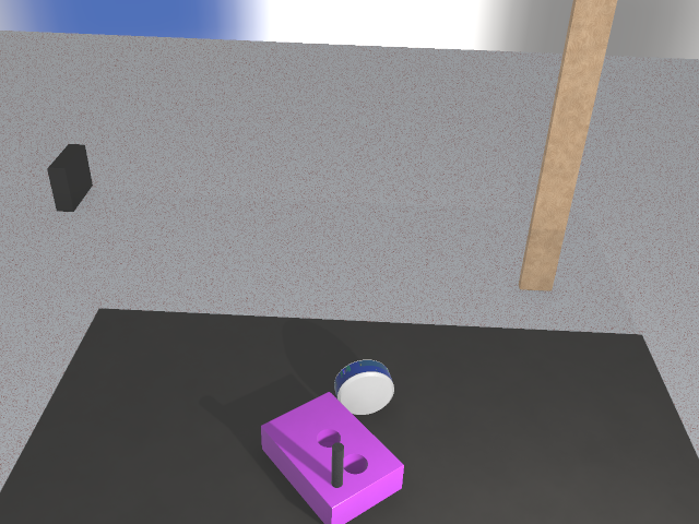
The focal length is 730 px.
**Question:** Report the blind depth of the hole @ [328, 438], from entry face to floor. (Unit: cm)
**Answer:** 2.5

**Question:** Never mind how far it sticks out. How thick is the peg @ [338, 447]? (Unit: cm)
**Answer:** 1.5

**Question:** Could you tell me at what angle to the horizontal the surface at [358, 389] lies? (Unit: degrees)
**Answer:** 90

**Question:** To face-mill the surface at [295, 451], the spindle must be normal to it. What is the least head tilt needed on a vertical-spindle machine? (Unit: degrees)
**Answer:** 0

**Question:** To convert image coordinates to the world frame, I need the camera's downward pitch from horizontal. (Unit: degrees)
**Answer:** 34

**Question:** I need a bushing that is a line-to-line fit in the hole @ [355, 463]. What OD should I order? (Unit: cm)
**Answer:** 3.4

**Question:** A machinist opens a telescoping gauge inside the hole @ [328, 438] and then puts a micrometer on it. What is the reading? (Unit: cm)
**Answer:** 3.3

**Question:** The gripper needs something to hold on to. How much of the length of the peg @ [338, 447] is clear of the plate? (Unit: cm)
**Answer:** 6.7

